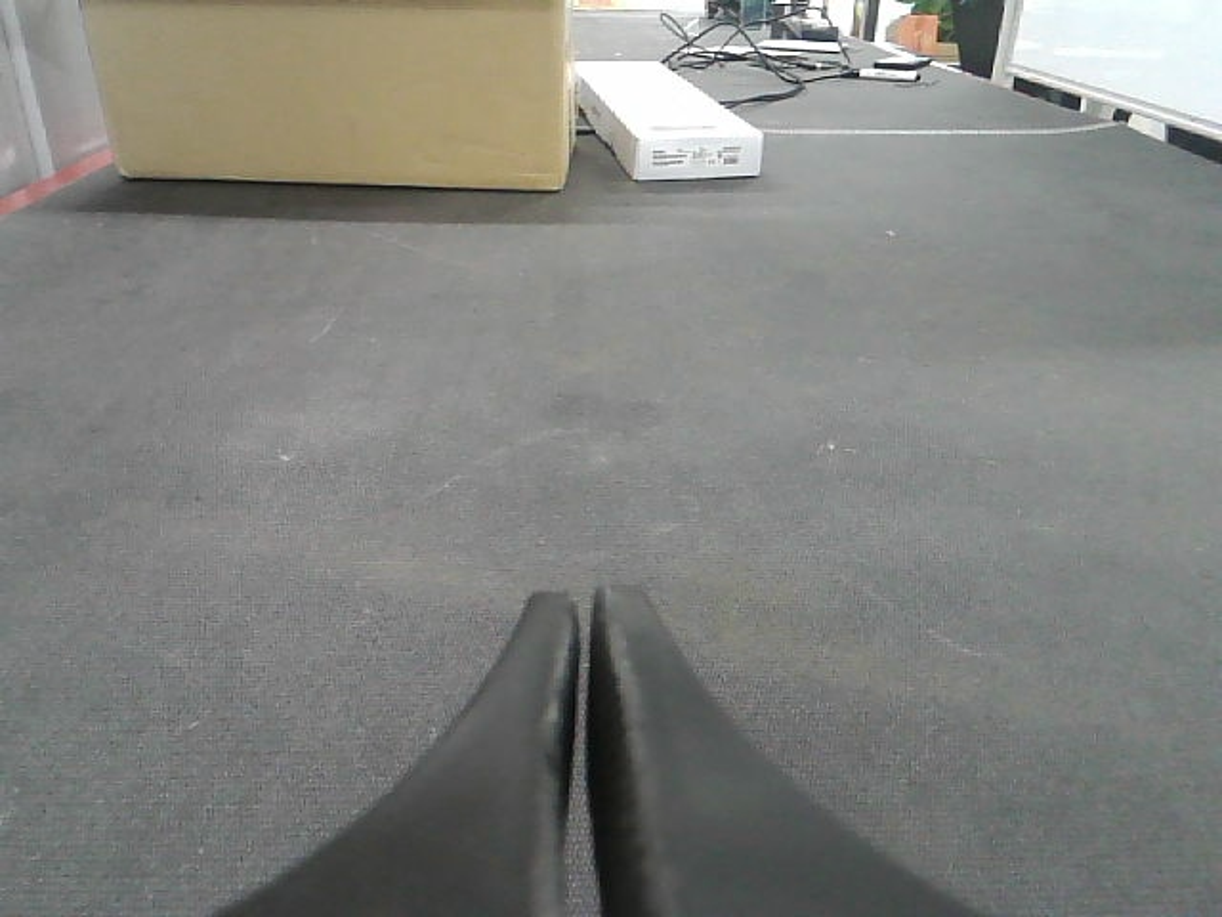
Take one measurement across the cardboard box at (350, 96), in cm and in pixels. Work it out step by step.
Actual size ≈ 44.5 cm
Edge pixels: (102, 96), (569, 96)
Apparent size = 569 − 102 = 467 px
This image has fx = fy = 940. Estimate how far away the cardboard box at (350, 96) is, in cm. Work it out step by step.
Depth = focal length × actual size ÷ apparent size = 940 × 44.5 ÷ 467 = 89.6 cm
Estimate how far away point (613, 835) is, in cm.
9.6
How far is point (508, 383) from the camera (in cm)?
56.3
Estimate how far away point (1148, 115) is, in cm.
128.3
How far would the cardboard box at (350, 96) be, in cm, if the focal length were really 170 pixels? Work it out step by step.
Depth = focal length × actual size ÷ apparent size = 170 × 44.5 ÷ 467 = 16.2 cm
